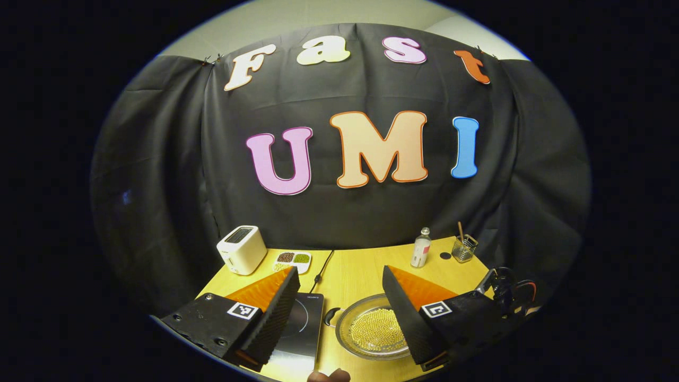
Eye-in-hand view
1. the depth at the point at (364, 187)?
The depth is 61.6 centimeters.
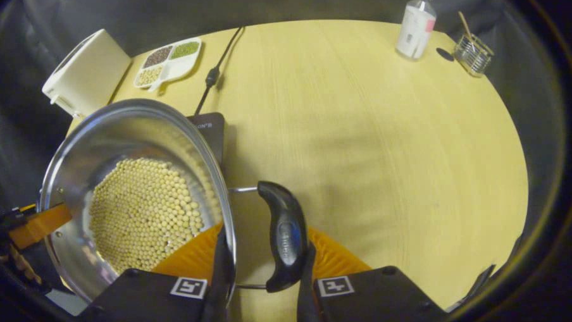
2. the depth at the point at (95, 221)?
The depth is 15.1 centimeters.
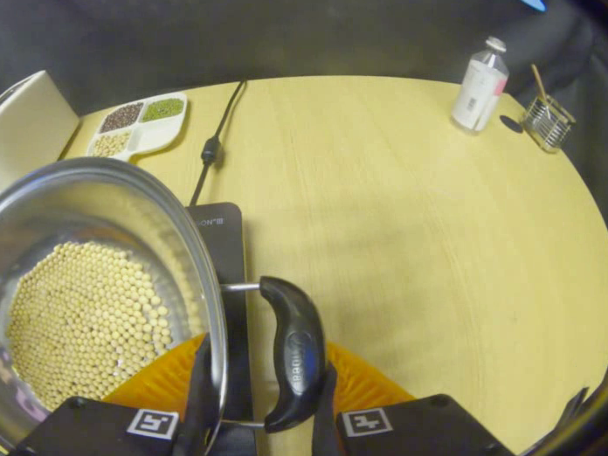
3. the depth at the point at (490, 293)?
The depth is 24.1 centimeters.
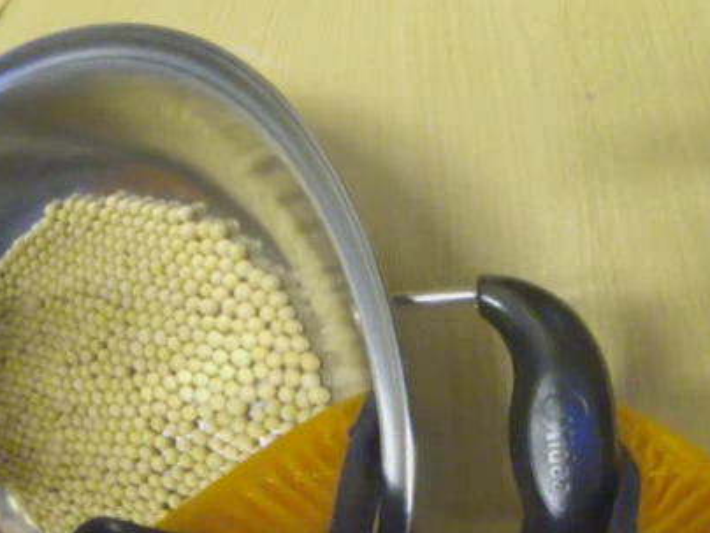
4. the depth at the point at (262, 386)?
The depth is 19.5 centimeters.
